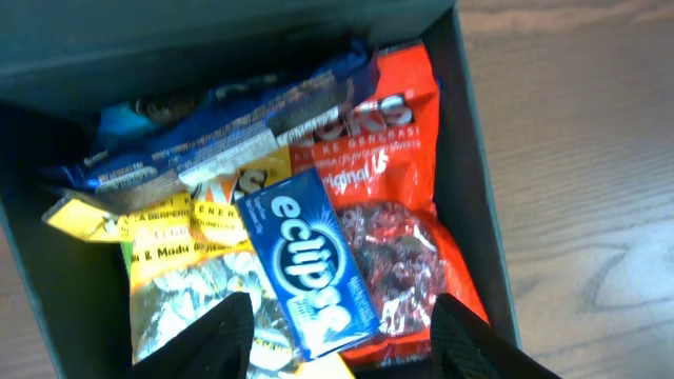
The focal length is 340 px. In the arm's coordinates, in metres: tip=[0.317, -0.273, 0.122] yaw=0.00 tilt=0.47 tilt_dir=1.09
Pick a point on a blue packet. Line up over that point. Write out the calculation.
Blue packet: pixel (235, 131)
Spot straight below the gripper: (292, 234)
Gap right in the picture ≈ -0.031 m
Gap up in the picture ≈ 0.055 m
Picture right, in the arm's axes = (cos(yaw), sin(yaw)) = (cos(0.00), sin(0.00)) = (1.000, 0.000)
Picture up, in the arm's axes = (-sin(yaw), cos(yaw)) = (0.000, 1.000)
Move = gap right × picture right + gap up × picture up = -0.031 × (1.000, 0.000) + 0.055 × (0.000, 1.000) = (-0.031, 0.055) m
New position = tip + move = (0.317, -0.273) + (-0.031, 0.055) = (0.286, -0.218) m
Length of the move = √((-0.031)² + 0.055²) = 0.063 m
Lined up already (within 0.02 m)? 0.063 ≥ 0.02, so no
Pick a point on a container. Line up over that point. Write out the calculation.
Container: pixel (95, 53)
Spot straight below the gripper: (292, 234)
Gap right in the picture ≈ -0.079 m
Gap up in the picture ≈ 0.081 m
Picture right, in the arm's axes = (cos(yaw), sin(yaw)) = (cos(0.00), sin(0.00)) = (1.000, 0.000)
Picture up, in the arm's axes = (-sin(yaw), cos(yaw)) = (0.000, 1.000)
Move = gap right × picture right + gap up × picture up = -0.079 × (1.000, 0.000) + 0.081 × (0.000, 1.000) = (-0.079, 0.081) m
New position = tip + move = (0.317, -0.273) + (-0.079, 0.081) = (0.238, -0.192) m
Length of the move = √((-0.079)² + 0.081²) = 0.113 m
Lined up already (within 0.02 m)? 0.113 ≥ 0.02, so no
